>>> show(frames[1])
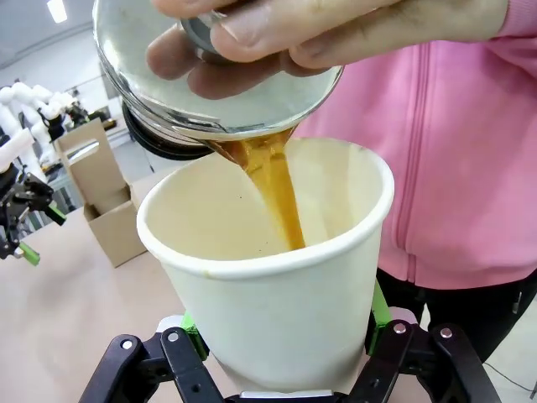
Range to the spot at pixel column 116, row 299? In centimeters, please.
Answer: approx. 38.5 cm
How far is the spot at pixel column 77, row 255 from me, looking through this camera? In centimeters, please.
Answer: approx. 51.3 cm
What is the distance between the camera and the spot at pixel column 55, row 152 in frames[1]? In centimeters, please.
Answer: approx. 228.1 cm
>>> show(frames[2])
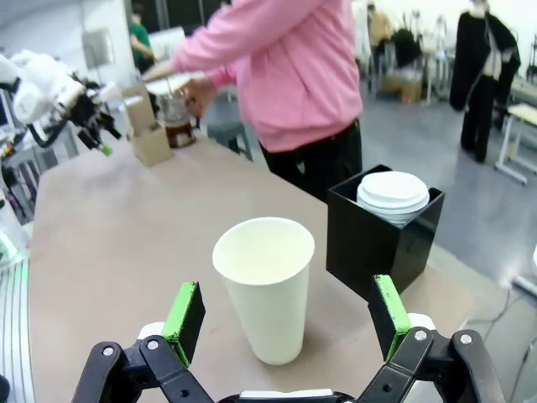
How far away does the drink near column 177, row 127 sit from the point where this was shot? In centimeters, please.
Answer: approx. 90.1 cm
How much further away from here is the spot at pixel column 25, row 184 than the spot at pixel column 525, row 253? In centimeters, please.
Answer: approx. 51.8 cm
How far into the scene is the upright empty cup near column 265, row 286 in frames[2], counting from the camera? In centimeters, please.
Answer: approx. 23.0 cm
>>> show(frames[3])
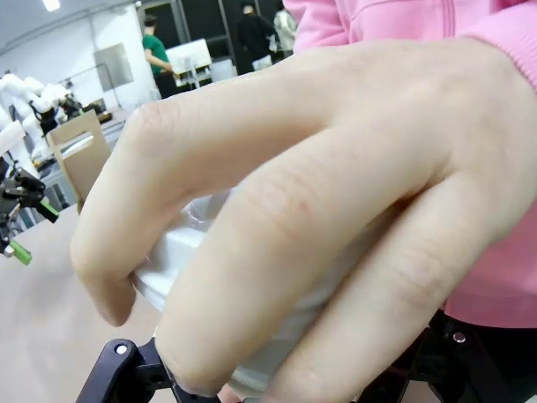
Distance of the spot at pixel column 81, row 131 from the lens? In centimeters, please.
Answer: approx. 43.6 cm
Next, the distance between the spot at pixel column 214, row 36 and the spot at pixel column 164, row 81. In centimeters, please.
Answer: approx. 242.4 cm
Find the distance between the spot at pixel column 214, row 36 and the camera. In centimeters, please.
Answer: approx. 566.1 cm
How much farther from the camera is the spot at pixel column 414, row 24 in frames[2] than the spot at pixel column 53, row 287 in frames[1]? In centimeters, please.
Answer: 371.6 cm
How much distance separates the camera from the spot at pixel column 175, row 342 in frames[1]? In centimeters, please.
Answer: approx. 9.4 cm
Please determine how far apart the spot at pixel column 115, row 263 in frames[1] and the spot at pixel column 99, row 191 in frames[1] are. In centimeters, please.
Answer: approx. 13.2 cm
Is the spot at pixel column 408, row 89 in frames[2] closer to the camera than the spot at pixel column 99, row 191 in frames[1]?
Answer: no
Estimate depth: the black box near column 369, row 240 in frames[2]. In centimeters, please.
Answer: approx. 34.4 cm
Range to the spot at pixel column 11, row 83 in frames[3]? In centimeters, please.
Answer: approx. 149.9 cm
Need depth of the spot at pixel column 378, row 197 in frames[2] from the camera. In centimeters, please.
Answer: approx. 33.8 cm
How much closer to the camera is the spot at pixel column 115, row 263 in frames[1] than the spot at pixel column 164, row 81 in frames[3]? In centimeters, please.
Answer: 344.5 cm
